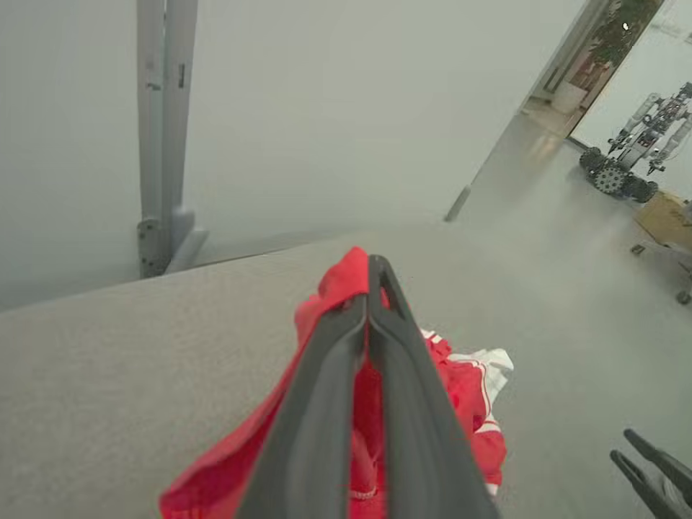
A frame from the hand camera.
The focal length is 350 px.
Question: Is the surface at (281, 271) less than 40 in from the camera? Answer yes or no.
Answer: yes

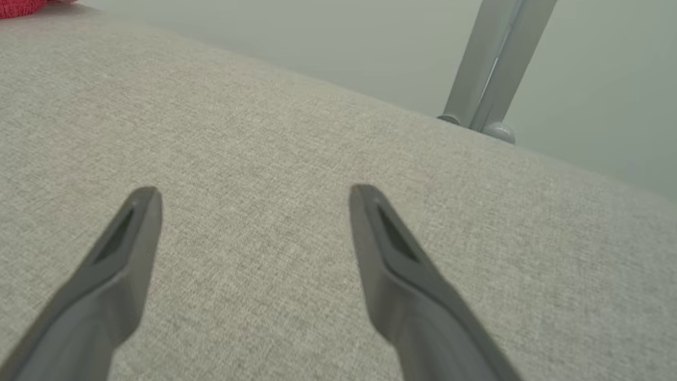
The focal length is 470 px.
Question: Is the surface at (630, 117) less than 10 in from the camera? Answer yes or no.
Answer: no

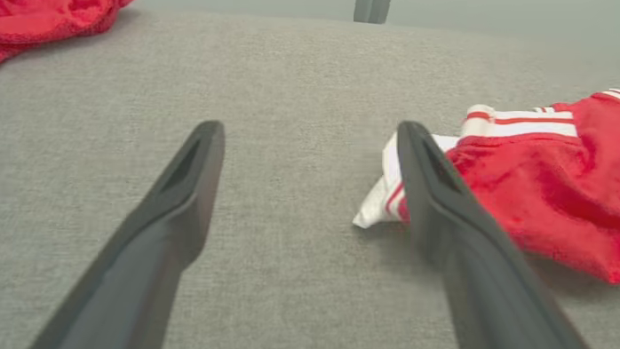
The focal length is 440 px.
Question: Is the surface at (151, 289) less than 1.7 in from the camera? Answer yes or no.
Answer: no

